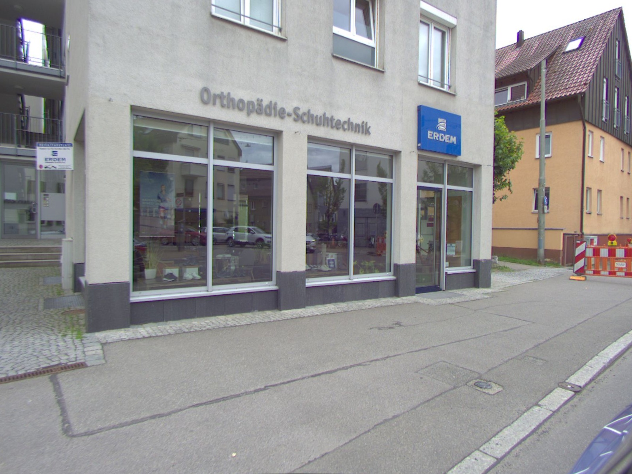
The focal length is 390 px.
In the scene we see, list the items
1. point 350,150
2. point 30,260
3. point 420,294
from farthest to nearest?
point 30,260, point 420,294, point 350,150

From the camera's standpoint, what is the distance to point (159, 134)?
7087 millimetres

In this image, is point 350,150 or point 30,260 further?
point 30,260

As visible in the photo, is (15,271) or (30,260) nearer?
(15,271)

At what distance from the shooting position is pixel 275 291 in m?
6.60

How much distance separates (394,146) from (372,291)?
286cm

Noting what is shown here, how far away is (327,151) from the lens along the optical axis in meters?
8.67

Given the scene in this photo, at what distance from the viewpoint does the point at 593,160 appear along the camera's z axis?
20029mm

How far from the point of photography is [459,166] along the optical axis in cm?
1045

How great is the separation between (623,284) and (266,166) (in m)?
10.9

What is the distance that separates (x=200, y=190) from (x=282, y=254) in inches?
259

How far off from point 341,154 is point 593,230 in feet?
56.9

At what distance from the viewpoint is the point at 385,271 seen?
8.21 metres

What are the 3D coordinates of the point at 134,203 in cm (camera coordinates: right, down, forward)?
(-249, -44, 528)

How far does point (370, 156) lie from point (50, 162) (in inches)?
264

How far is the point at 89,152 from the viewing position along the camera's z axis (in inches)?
191

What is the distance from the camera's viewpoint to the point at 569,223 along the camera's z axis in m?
19.8

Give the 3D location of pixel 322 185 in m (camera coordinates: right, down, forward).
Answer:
(0.28, -2.06, 16.42)

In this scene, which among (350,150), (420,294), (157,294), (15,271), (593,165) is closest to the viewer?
(157,294)

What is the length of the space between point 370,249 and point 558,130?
12521 mm

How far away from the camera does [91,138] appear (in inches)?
191

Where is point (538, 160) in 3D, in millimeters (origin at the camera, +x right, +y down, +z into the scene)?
(11584, -3860, 20824)
